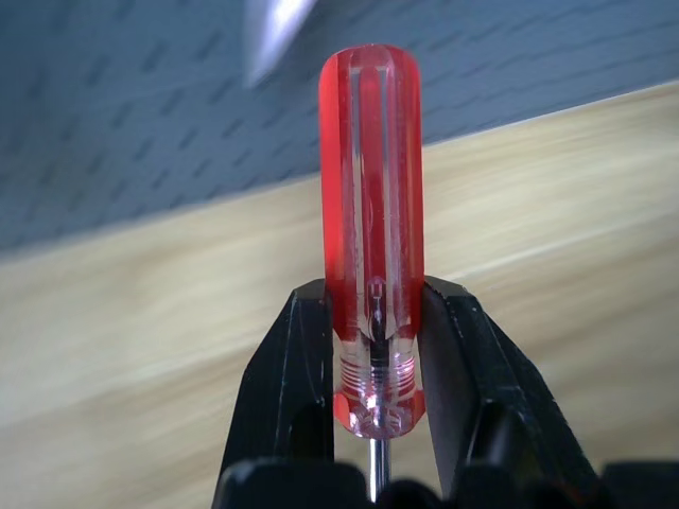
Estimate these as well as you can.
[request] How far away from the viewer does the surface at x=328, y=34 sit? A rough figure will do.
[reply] 20 centimetres
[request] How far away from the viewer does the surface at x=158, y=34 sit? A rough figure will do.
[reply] 18 centimetres
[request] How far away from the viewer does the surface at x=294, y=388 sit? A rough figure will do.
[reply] 7 centimetres
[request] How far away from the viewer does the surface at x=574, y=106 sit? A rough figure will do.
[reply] 31 centimetres
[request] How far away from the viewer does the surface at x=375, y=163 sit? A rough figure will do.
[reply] 9 centimetres
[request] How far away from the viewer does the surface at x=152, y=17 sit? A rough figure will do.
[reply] 17 centimetres
